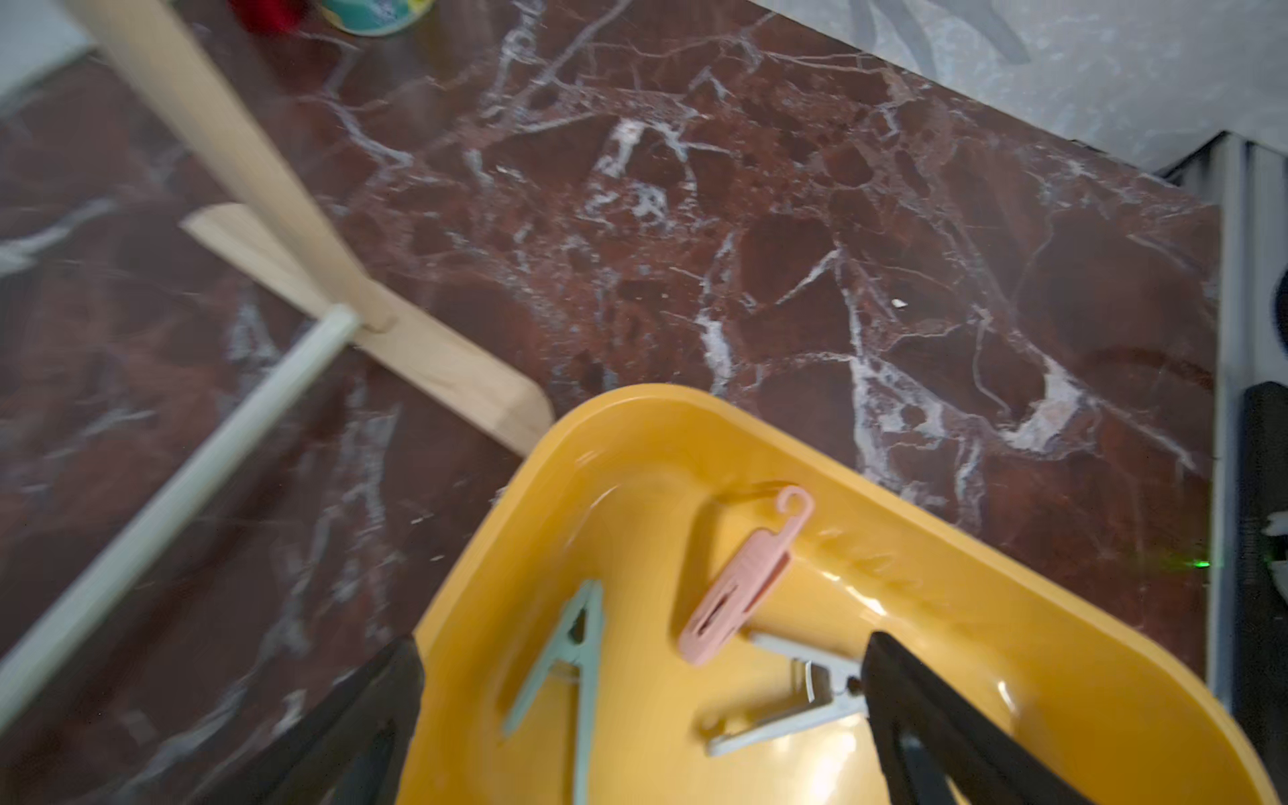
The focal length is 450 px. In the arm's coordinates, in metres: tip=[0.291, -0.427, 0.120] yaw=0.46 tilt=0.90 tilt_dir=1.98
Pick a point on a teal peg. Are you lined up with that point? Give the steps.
Teal peg: at (587, 682)
Where the gripper would land if lowered vertically: (628, 638)
Offset right in the image ≈ -0.016 m
Offset up in the image ≈ -0.014 m
Image right, in the arm's axes = (cos(yaw), sin(yaw)) = (cos(0.46), sin(0.46)) = (0.896, 0.444)
Image up, in the arm's axes = (-sin(yaw), cos(yaw)) = (-0.444, 0.896)
Move = offset right * image right + offset up * image up = -0.016 * (0.896, 0.444) + (-0.014) * (-0.444, 0.896) = (-0.008, -0.020) m
Target = tip + move = (0.291, -0.427) + (-0.008, -0.020) = (0.283, -0.447) m
Length of the move = sqrt((-0.008)^2 + (-0.020)^2) = 0.022 m
Lined up (within 0.02 m)? 0.022 >= 0.02, so no
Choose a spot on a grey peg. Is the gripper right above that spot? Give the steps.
Grey peg: at (796, 726)
Where the gripper would land if lowered vertically: (628, 638)
Offset right in the image ≈ 0.064 m
Offset up in the image ≈ -0.028 m
Image right, in the arm's axes = (cos(yaw), sin(yaw)) = (cos(0.46), sin(0.46)) = (0.896, 0.444)
Image up, in the arm's axes = (-sin(yaw), cos(yaw)) = (-0.444, 0.896)
Move = offset right * image right + offset up * image up = 0.064 * (0.896, 0.444) + (-0.028) * (-0.444, 0.896) = (0.070, 0.003) m
Target = tip + move = (0.291, -0.427) + (0.070, 0.003) = (0.361, -0.424) m
Length of the move = sqrt(0.070^2 + 0.003^2) = 0.070 m
Lined up (within 0.02 m)? 0.070 >= 0.02, so no
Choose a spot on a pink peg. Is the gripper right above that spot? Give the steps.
Pink peg: at (746, 579)
Where the gripper would land if lowered vertically: (628, 638)
Offset right in the image ≈ 0.046 m
Offset up in the image ≈ 0.020 m
Image right, in the arm's axes = (cos(yaw), sin(yaw)) = (cos(0.46), sin(0.46)) = (0.896, 0.444)
Image up, in the arm's axes = (-sin(yaw), cos(yaw)) = (-0.444, 0.896)
Move = offset right * image right + offset up * image up = 0.046 * (0.896, 0.444) + 0.020 * (-0.444, 0.896) = (0.032, 0.038) m
Target = tip + move = (0.291, -0.427) + (0.032, 0.038) = (0.323, -0.389) m
Length of the move = sqrt(0.032^2 + 0.038^2) = 0.050 m
Lined up (within 0.02 m)? 0.050 >= 0.02, so no
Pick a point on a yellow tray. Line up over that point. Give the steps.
Yellow tray: at (1046, 698)
Where the gripper would land if lowered vertically: (628, 638)
Offset right in the image ≈ 0.166 m
Offset up in the image ≈ -0.021 m
Image right, in the arm's axes = (cos(yaw), sin(yaw)) = (cos(0.46), sin(0.46)) = (0.896, 0.444)
Image up, in the arm's axes = (-sin(yaw), cos(yaw)) = (-0.444, 0.896)
Move = offset right * image right + offset up * image up = 0.166 * (0.896, 0.444) + (-0.021) * (-0.444, 0.896) = (0.158, 0.055) m
Target = tip + move = (0.291, -0.427) + (0.158, 0.055) = (0.449, -0.372) m
Length of the move = sqrt(0.158^2 + 0.055^2) = 0.167 m
Lined up to begin with (within 0.02 m)? 0.167 >= 0.02, so no
